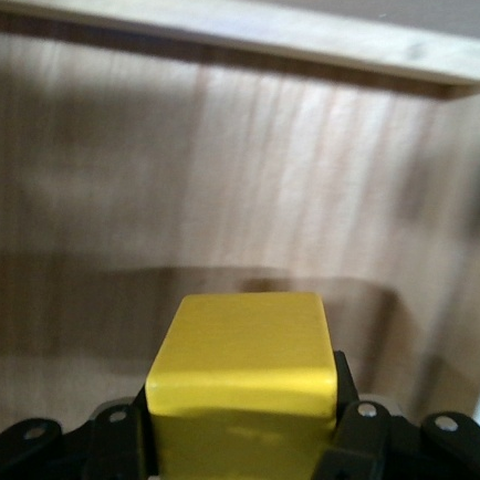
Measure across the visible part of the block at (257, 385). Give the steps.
Physical size ~ 5.2 cm
Endpoints: (145, 385), (337, 385)
Size in pixels = 337 - 145 = 192 px
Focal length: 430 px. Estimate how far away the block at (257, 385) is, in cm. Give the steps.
Distance from the camera = focal length * physical size / size in pixels = 430 * 5.2 / 192 = 11.6 cm
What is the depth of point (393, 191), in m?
0.192
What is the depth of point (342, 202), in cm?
19.2
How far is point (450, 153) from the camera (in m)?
0.176
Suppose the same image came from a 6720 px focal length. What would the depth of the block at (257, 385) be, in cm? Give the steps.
Distance from the camera = focal length * physical size / size in pixels = 6720 * 5.2 / 192 = 182.0 cm
